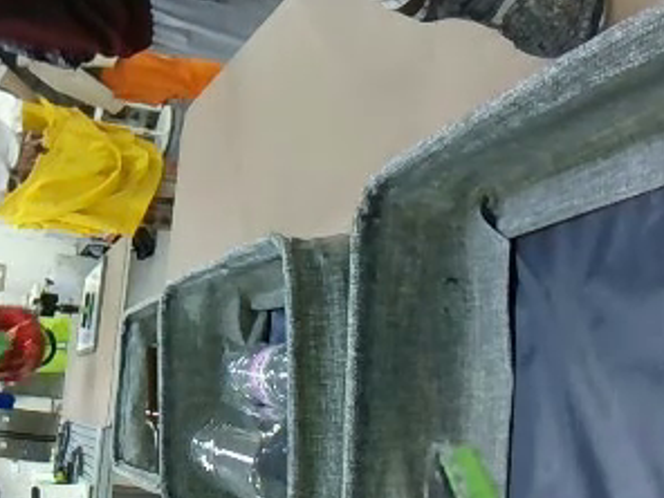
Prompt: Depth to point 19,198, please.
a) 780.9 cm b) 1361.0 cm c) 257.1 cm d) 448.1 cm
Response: c

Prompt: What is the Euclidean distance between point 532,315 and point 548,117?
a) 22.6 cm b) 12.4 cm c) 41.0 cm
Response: b

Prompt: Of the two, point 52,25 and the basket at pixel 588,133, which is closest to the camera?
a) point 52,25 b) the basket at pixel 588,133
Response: b

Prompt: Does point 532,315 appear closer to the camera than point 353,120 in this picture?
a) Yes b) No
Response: a

